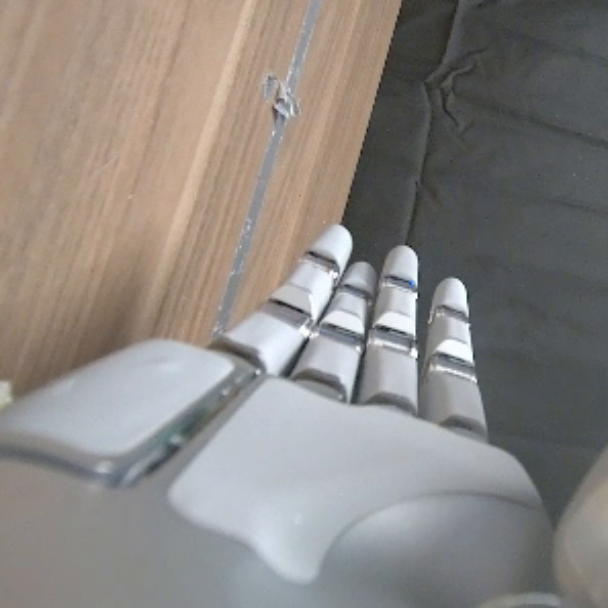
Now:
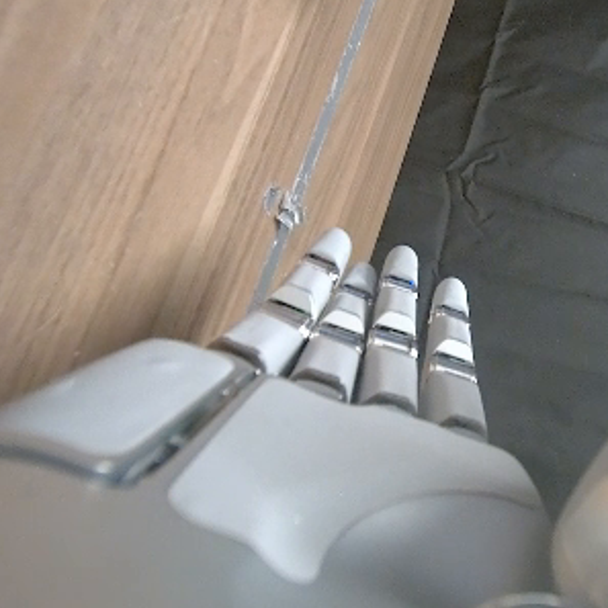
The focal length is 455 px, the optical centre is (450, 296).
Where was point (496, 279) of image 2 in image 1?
[477, 188]
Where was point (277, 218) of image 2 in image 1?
[274, 107]
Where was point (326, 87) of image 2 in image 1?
out of view
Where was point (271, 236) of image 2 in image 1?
[270, 125]
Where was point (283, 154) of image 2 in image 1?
[278, 43]
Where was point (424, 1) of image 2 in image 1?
out of view
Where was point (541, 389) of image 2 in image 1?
[519, 290]
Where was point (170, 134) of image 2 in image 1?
[190, 6]
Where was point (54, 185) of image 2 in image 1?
[109, 38]
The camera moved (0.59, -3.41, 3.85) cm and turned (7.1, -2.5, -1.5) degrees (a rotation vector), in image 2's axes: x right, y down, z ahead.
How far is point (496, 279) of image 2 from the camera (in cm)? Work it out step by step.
Match in image 1: (477, 188)
Lens distortion: small, but non-square pixels can throw off triangulation
Depth ≈ 56.4 cm
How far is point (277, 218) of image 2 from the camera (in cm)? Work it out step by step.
Match in image 1: (274, 107)
Lens distortion: small, but non-square pixels can throw off triangulation
Depth ≈ 26.6 cm
